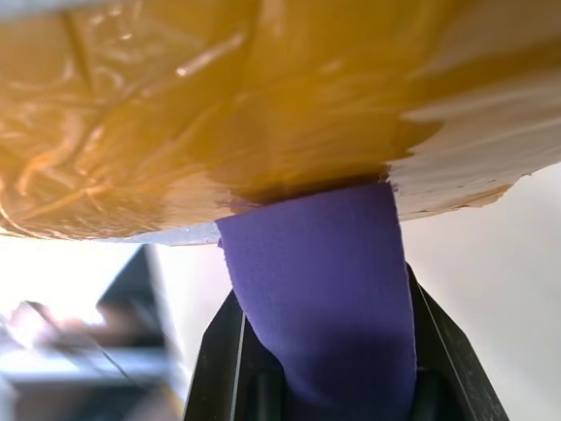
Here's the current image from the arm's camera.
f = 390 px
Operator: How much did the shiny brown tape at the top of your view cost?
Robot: Can't tell from the photo.
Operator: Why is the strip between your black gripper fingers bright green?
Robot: The strip isn't green; it's purple.
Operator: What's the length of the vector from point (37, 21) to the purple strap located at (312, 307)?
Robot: Roughly 0.046m.
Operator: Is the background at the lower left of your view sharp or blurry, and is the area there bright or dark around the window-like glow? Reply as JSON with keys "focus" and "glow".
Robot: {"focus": "blurry", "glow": "bright"}
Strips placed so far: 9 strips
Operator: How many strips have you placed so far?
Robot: 9 strips
